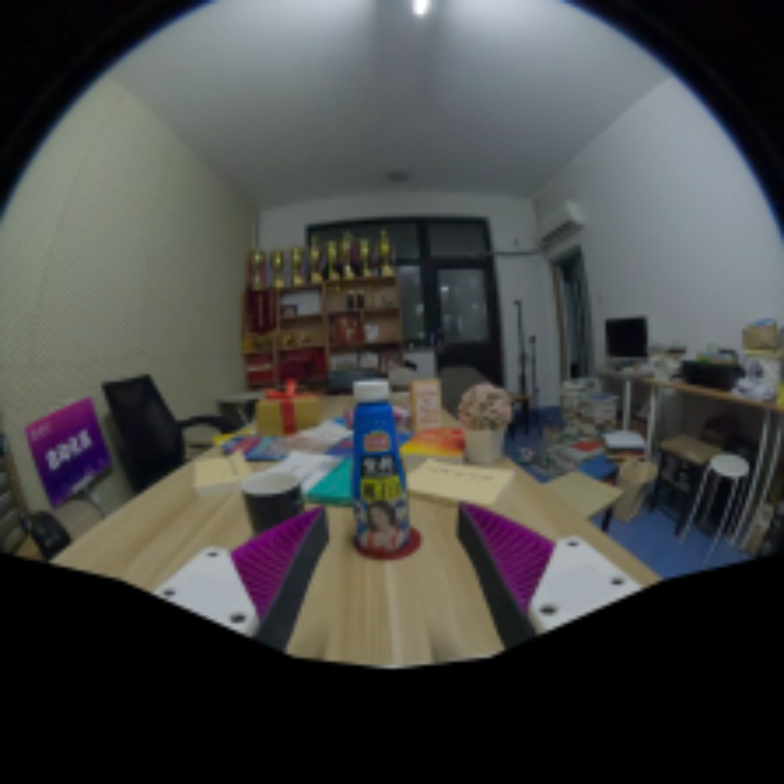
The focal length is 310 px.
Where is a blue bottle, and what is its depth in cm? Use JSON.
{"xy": [379, 481], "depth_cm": 32.8}
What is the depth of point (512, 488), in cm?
49.0
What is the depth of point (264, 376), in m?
3.259
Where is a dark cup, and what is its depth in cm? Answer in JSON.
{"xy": [271, 495], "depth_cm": 31.4}
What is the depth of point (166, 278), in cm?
172.3
